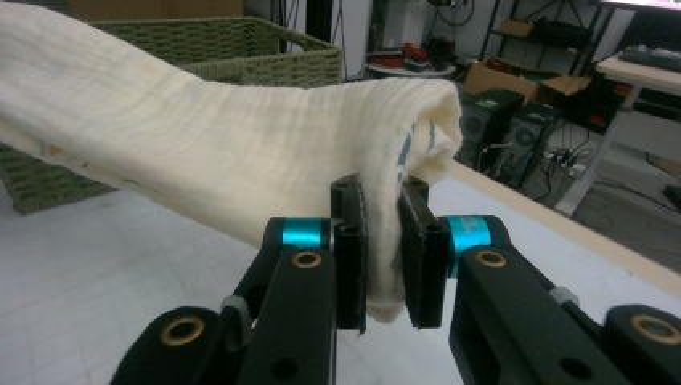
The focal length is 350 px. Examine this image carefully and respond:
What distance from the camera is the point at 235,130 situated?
158 mm

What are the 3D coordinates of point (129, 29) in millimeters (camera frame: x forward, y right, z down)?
(517, -315, -243)

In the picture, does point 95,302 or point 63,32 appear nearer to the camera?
point 63,32

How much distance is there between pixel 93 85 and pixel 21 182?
218 mm

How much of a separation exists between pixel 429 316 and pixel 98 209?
36.8 cm

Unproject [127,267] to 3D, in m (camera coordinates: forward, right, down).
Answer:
(0.286, -0.175, 0.062)

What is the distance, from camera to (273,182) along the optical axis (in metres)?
0.144

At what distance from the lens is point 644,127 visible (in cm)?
144.1

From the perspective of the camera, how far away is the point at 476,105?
1.585 metres

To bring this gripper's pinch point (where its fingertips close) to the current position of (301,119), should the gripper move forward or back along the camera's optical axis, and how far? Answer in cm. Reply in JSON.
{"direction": "forward", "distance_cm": 3.6}

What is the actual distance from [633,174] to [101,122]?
251.9 centimetres

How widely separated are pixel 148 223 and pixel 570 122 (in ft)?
9.614

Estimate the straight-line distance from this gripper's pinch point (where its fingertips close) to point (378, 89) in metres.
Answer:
0.048

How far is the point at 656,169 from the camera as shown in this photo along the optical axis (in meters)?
2.029

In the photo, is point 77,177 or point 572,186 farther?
point 572,186

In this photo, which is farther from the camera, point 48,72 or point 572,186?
point 572,186

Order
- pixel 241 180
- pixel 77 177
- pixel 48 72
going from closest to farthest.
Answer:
pixel 241 180
pixel 48 72
pixel 77 177

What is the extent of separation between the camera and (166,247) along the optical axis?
0.307 metres

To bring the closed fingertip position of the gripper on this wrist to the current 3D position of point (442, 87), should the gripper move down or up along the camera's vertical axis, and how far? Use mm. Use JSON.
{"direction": "up", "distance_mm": 43}

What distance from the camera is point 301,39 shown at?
522 mm

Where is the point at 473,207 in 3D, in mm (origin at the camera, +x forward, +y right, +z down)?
(399, 152, 18)

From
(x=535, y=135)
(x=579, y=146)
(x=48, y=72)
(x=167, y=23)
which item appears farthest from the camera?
(x=579, y=146)

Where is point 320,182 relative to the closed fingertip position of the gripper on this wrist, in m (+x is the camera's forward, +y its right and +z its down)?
(0.026, -0.017, -0.010)

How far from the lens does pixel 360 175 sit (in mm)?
106

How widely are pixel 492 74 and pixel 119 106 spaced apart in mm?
2700

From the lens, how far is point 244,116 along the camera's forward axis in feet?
0.526

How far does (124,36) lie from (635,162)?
262.5cm
